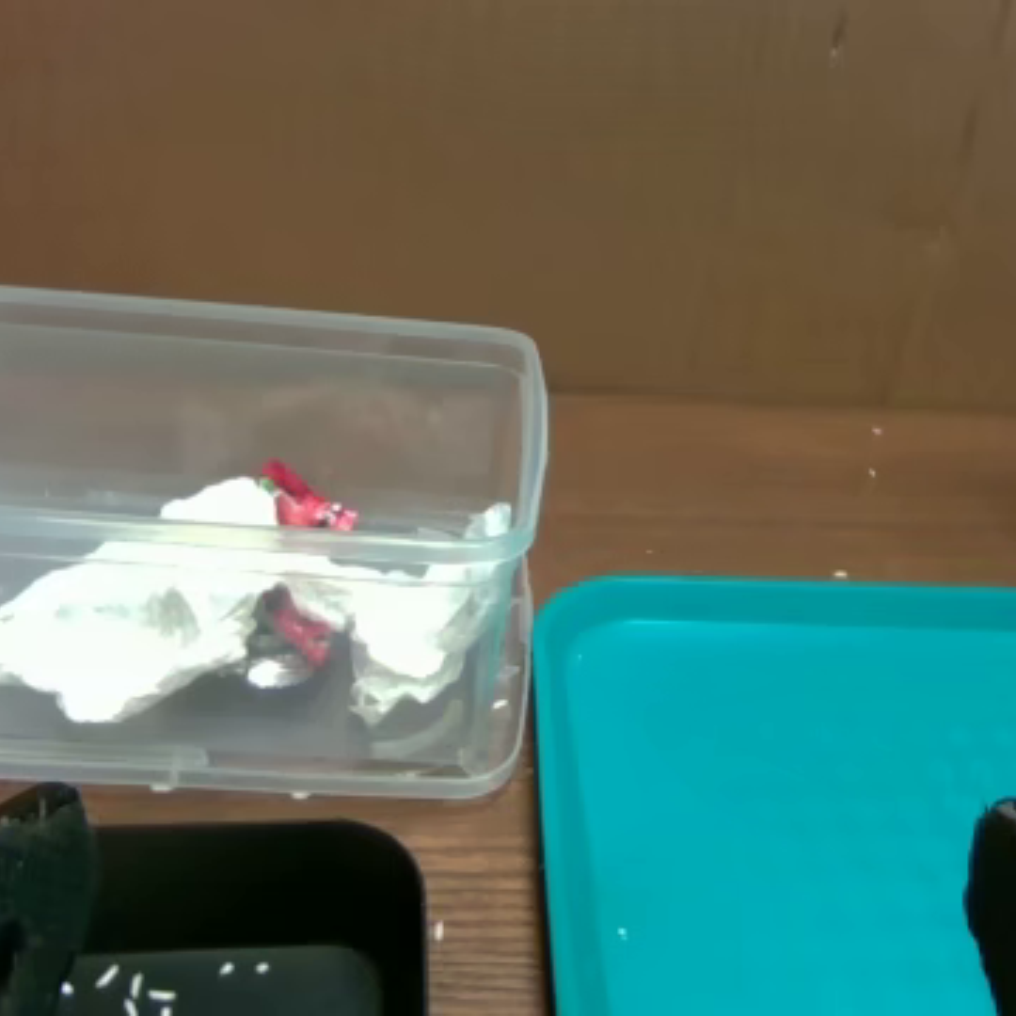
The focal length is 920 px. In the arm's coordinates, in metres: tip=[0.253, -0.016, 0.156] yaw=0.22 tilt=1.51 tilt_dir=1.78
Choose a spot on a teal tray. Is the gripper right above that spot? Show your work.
Teal tray: at (898, 735)
Going straight down, the gripper lands: below the picture
Gap right in the picture: about 0.158 m
Gap up in the picture: about 0.197 m
Picture right, in the arm's axes = (cos(yaw), sin(yaw)) = (cos(0.22), sin(0.22)) = (0.976, 0.218)
Picture up, in the arm's axes = (-sin(yaw), cos(yaw)) = (-0.218, 0.976)
Move = gap right * picture right + gap up * picture up = 0.158 * (0.976, 0.218) + 0.197 * (-0.218, 0.976) = (0.111, 0.227) m
New position = tip + move = (0.253, -0.016) + (0.111, 0.227) = (0.364, 0.211) m
Length of the move = sqrt(0.111^2 + 0.227^2) = 0.253 m
Lined up (within 0.02 m)? 0.253 >= 0.02, so no
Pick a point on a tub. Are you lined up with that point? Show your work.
Tub: at (83, 368)
Going straight down, the gripper lands: below the picture
Gap right in the picture: about -0.197 m
Gap up in the picture: about 0.325 m
Picture right, in the arm's axes = (cos(yaw), sin(yaw)) = (cos(0.22), sin(0.22)) = (0.976, 0.218)
Picture up, in the arm's axes = (-sin(yaw), cos(yaw)) = (-0.218, 0.976)
Move = gap right * picture right + gap up * picture up = -0.197 * (0.976, 0.218) + 0.325 * (-0.218, 0.976) = (-0.263, 0.274) m
New position = tip + move = (0.253, -0.016) + (-0.263, 0.274) = (-0.010, 0.258) m
Length of the move = sqrt((-0.263)^2 + 0.274^2) = 0.380 m
Lined up (within 0.02 m)? 0.380 >= 0.02, so no
